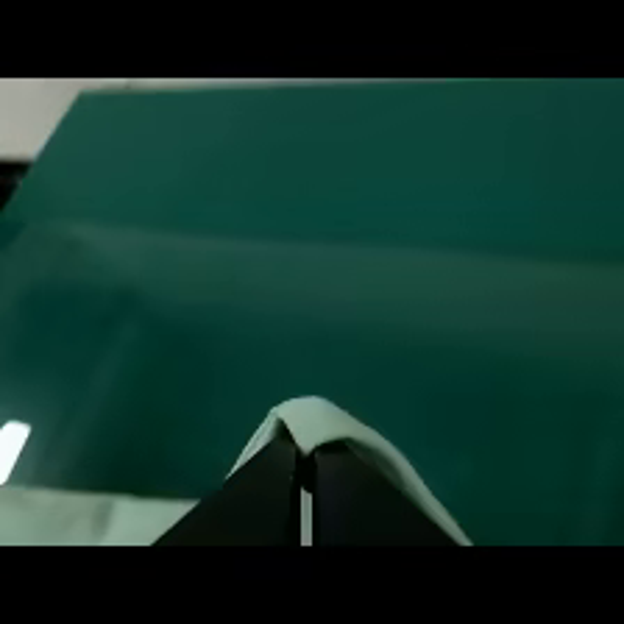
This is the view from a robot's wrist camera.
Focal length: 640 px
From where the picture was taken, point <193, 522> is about 11.3 cm away.
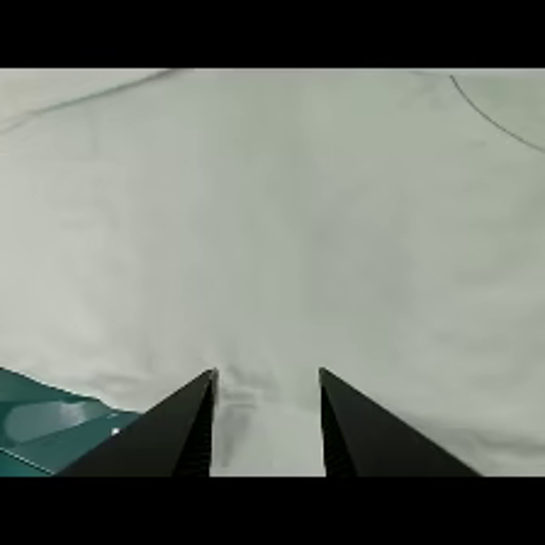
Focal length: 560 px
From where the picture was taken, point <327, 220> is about 29.9 cm away.
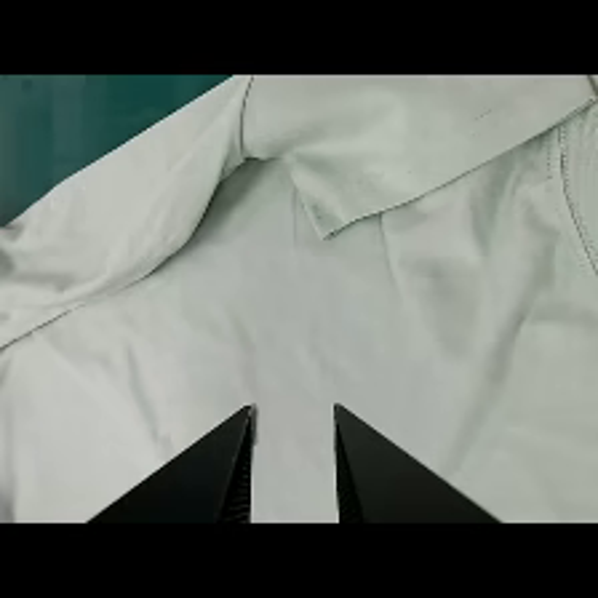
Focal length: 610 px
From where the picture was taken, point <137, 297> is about 47.6 cm away.
